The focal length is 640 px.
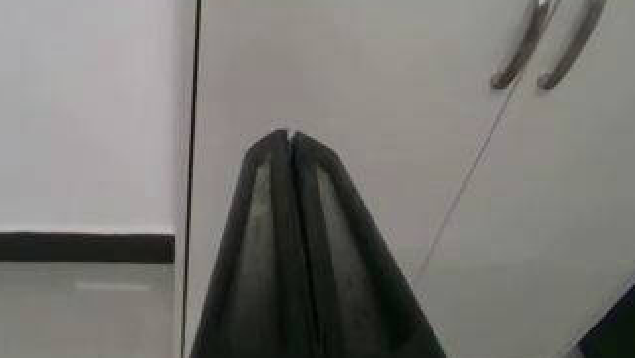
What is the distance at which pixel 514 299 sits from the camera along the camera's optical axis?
0.83m

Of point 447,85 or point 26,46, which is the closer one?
point 447,85

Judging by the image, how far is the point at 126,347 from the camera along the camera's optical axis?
3.404 feet

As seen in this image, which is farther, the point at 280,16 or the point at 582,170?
the point at 582,170

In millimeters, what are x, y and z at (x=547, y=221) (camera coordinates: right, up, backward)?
(242, -45, -717)

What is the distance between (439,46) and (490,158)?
0.16 m

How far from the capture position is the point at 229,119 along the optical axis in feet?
1.71

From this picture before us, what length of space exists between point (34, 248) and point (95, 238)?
11.2cm

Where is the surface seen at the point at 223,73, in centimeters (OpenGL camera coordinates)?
(-7.3, 8.1, -48.6)

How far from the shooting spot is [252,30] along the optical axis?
46.2cm

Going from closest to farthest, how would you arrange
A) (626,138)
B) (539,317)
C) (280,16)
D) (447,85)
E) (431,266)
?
(280,16) < (447,85) < (626,138) < (431,266) < (539,317)

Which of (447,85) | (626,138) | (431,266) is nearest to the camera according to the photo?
(447,85)

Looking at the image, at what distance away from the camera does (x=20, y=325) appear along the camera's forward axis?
40.11 inches

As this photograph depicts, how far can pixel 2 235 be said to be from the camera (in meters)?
1.04

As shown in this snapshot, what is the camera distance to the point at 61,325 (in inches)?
40.72

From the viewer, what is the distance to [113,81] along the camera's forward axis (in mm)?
854

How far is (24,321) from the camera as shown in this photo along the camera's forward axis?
1.02m

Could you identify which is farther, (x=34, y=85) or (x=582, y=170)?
(x=34, y=85)

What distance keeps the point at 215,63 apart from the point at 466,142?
0.25m

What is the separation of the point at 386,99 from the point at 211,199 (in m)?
0.18

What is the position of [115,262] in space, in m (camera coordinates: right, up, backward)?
(-0.370, -0.152, -1.129)

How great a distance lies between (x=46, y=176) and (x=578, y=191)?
74.3 centimetres

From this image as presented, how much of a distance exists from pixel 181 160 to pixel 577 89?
13.43 inches
